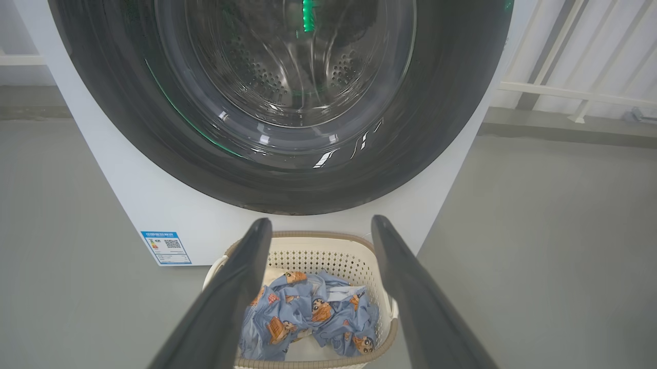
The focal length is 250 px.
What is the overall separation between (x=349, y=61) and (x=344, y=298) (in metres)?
0.383

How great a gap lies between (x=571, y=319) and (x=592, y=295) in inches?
4.01

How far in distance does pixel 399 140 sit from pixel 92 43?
14.36 inches

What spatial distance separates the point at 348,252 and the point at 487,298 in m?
0.332

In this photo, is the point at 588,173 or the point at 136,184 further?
the point at 588,173

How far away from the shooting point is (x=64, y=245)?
22.33 inches

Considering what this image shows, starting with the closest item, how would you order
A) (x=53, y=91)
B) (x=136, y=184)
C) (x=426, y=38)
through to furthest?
(x=426, y=38), (x=136, y=184), (x=53, y=91)

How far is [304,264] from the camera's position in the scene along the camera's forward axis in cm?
52.3

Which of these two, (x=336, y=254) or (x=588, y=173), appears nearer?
(x=336, y=254)

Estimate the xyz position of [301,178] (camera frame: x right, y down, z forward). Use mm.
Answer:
(-38, -1, 377)

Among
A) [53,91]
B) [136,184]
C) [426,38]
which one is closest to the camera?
[426,38]

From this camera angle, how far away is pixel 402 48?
31.0 cm

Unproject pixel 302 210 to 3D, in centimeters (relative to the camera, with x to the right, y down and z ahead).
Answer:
(-3.9, 5.1, 40.5)

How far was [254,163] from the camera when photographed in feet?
1.205

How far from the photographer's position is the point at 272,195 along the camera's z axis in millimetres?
386

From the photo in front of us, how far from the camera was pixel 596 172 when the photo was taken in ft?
3.173

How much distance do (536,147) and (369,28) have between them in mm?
1207

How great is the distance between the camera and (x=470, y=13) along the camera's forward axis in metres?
0.256

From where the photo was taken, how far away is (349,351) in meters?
0.399

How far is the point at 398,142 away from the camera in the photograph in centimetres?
34.8

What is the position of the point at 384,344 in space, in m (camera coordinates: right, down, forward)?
(0.078, 0.226, 0.344)

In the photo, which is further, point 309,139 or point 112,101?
point 309,139

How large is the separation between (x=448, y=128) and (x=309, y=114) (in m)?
0.198
